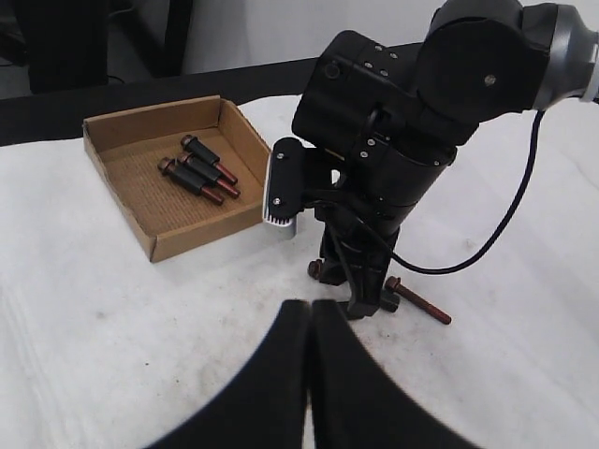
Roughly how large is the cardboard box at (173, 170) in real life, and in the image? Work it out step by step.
True span ≈ 16.9 cm
Endpoints: (112, 194), (261, 137)
Apparent span = √((261 − 112)² + (194 − 137)²) = 160 px
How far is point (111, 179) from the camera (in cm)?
45.5
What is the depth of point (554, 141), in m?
0.795
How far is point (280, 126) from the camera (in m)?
0.593
